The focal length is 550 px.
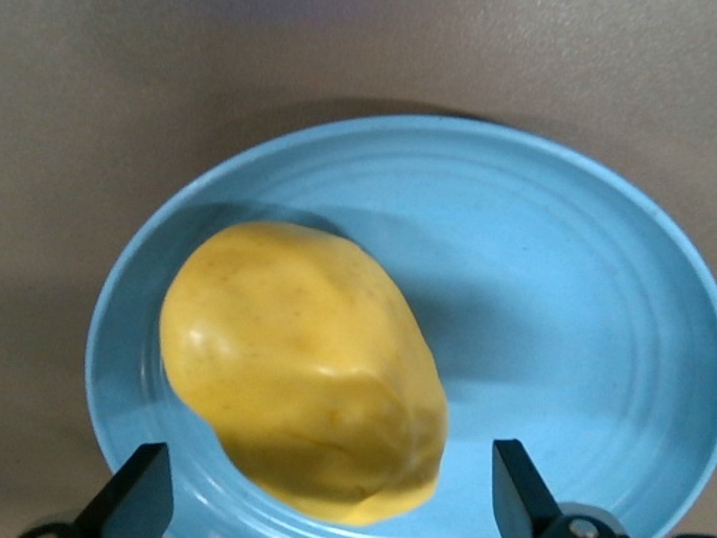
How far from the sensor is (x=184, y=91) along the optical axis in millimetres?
153

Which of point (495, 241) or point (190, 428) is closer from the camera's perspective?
point (495, 241)

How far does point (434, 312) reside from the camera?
17.4 centimetres

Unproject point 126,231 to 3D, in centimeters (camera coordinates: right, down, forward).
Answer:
(-7.4, -1.2, 17.4)

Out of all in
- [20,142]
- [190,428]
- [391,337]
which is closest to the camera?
[391,337]

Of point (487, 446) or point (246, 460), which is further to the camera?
point (487, 446)

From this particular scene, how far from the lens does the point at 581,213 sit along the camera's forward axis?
15.1 cm

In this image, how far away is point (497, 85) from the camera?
0.147 metres

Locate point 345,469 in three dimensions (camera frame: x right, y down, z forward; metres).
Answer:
(-0.003, 0.051, 0.141)

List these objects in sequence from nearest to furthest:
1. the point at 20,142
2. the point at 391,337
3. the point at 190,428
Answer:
the point at 391,337, the point at 20,142, the point at 190,428

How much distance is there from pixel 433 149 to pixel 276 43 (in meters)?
0.051

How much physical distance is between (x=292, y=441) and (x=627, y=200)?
0.107 meters

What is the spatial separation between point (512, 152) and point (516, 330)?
0.060 m

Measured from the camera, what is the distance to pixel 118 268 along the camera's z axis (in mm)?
151

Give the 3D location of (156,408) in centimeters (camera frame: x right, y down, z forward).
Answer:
(-6.8, 4.7, 18.6)

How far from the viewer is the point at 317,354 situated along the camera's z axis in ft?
0.437

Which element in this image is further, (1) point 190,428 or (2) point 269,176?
(1) point 190,428

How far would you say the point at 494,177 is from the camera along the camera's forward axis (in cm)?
14.9

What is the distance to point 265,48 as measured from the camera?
0.481ft

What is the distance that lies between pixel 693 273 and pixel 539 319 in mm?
45

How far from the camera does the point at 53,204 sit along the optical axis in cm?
17.1

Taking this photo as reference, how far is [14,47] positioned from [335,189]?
97 millimetres

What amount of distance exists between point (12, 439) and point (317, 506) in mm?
144
